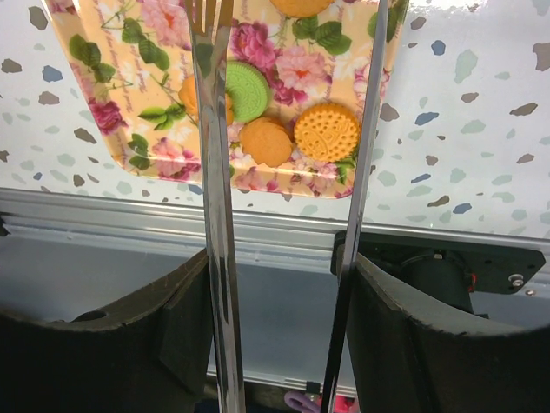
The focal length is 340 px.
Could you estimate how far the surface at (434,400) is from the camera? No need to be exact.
62 mm.
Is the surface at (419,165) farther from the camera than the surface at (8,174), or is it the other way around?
The surface at (8,174).
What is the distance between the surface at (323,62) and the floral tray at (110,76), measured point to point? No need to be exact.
158 mm.
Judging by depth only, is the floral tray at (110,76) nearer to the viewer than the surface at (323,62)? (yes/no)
No.
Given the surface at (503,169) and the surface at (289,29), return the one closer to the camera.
The surface at (289,29).
